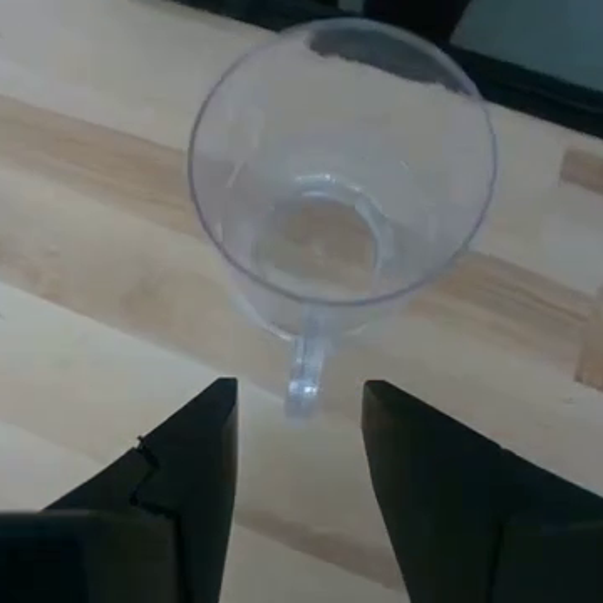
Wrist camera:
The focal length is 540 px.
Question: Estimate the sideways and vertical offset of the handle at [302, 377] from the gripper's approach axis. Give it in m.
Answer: 0.008 meters to the right and 0.036 meters down

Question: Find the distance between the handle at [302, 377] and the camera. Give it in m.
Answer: 0.196 meters

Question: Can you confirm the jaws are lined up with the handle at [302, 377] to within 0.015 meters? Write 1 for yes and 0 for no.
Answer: 0

